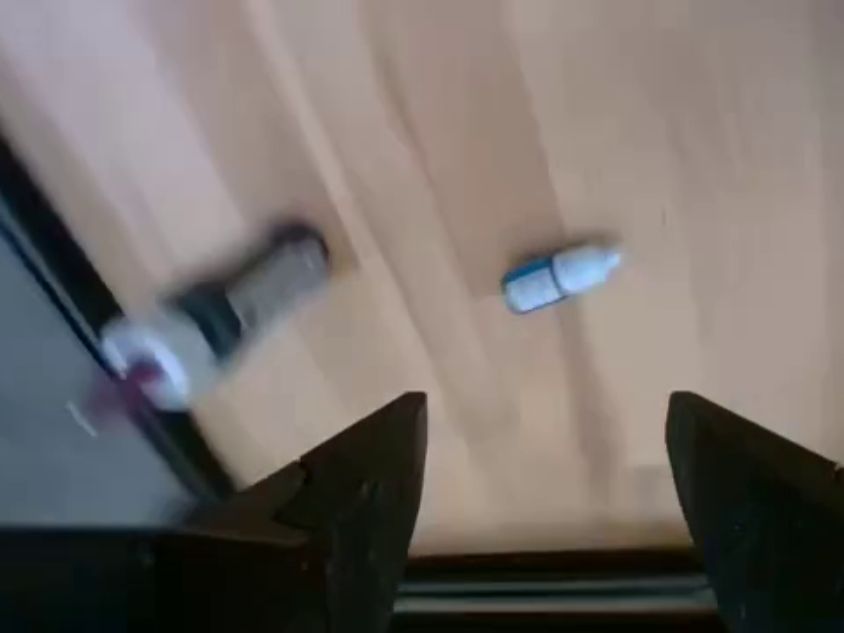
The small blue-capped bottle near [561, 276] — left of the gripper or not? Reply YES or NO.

NO.

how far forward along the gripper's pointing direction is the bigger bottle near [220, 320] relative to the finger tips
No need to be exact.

The fingertips would come level with the bigger bottle near [220, 320] after a forward move of 0.09 metres.

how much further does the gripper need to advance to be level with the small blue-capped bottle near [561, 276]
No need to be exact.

Along the tool axis, the small blue-capped bottle near [561, 276] sits beyond the tool tip by 0.12 metres.

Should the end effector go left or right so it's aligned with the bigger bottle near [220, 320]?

Compared with the jaws, the bigger bottle near [220, 320] is off to the left.

